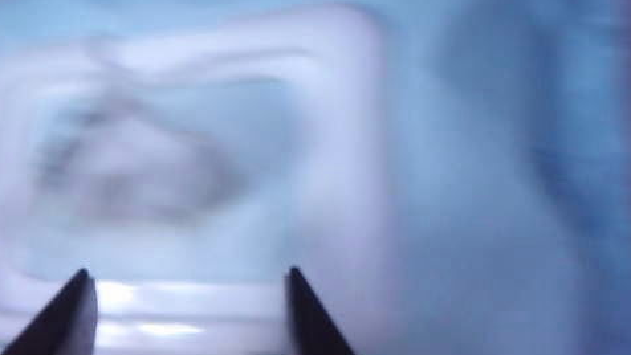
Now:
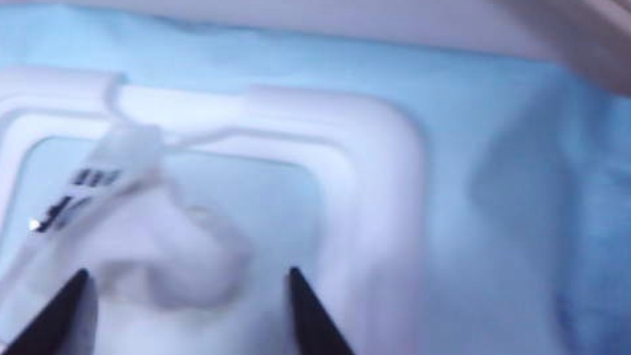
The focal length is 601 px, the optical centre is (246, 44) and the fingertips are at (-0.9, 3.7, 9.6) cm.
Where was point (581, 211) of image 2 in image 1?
[557, 69]
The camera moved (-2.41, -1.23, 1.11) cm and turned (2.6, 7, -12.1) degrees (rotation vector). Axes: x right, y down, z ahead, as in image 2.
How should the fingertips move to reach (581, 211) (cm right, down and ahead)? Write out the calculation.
Match in image 1: (557, 69)
Lens distortion: small
Without the rotation = (557, 69) rotated by (-2.6, -7, 12.1) degrees = (457, 148)
Parallax in x = 457 - 581 = -124 px
Pixels from centre = 457 - 246 = 211 px
Depth = (focal length · move right - pixels from centre · move ahead) / parallax = (601 · (-2.41) - 211 · 1.11) / (-124) = (-1448.41 - 234.21) / (-124) = -1682.62 / (-124) = 13.6 cm
Right of the camera = (x - centre x) · depth / focal length = (581 - 246) · 13.6 / 601 = 7.6 cm
Down from the camera = (y - centre y) · depth / focal length = (211 - 44) · 13.6 / 601 = 3.8 cm
Offset = (right, down, depth) - fingertips = (7.6, 3.8, 13.6) - (-0.9, 3.7, 9.6) = (8.5, 0.1, 4.0) cm
Between the fingers? no
